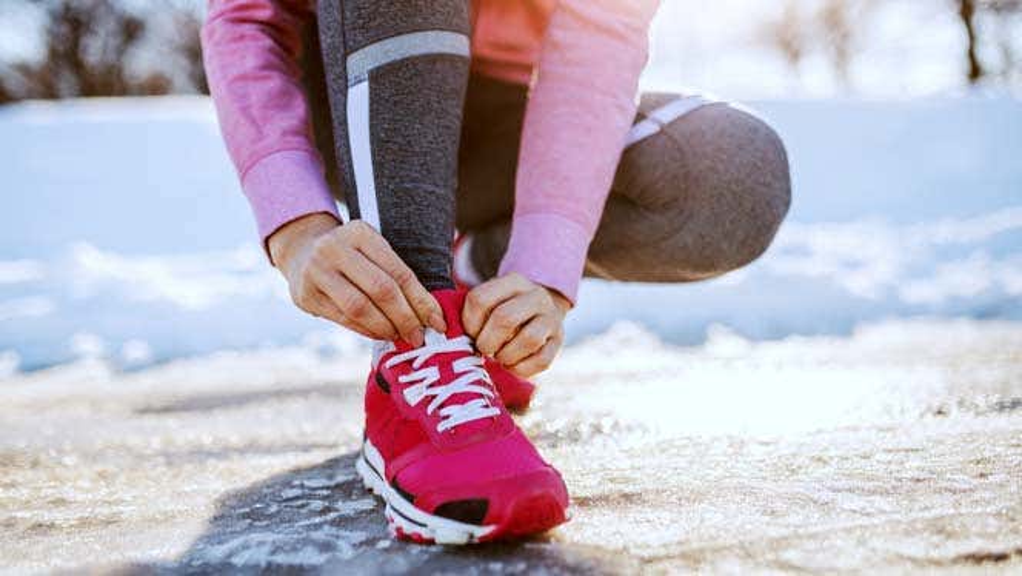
[request] Verify: width of the sweater cuff located at (287, 190) > 20 cm?
[reply] no
[request] Estimate depth: the white shoelace. Give it in centimetres.
[reply] 112.8
[request] Tell me how far into the scene the sweater cuff located at (287, 190) sits, measured from the camera. Give it in centimetres.
[reply] 122.0
